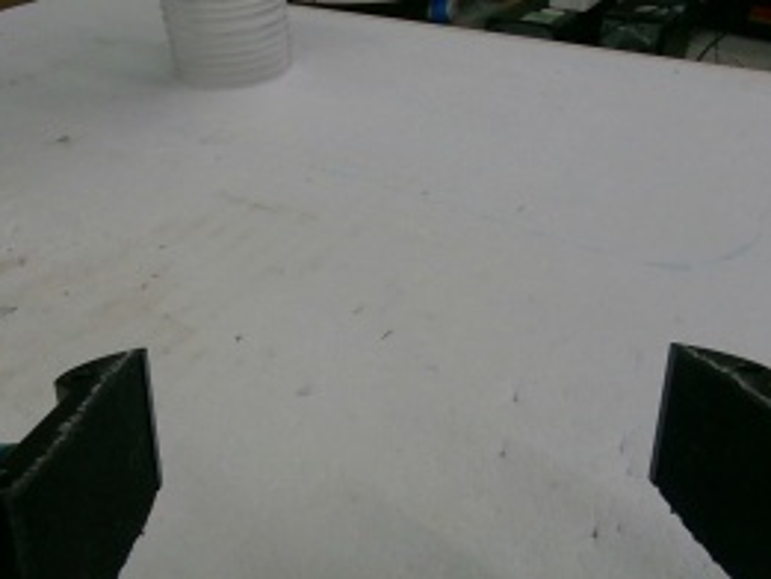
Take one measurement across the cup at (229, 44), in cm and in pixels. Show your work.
Real size: about 6.8 cm
Edge pixels: (169, 44), (290, 44)
Apparent size = 290 - 169 = 121 px
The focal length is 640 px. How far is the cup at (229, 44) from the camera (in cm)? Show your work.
Depth = focal length * real size / apparent size = 640 * 6.8 / 121 = 36.0 cm
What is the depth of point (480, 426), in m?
0.161
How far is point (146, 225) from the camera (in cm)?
24.8
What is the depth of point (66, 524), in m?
0.072
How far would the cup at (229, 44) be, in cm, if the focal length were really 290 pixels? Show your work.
Depth = focal length * real size / apparent size = 290 * 6.8 / 121 = 16.3 cm
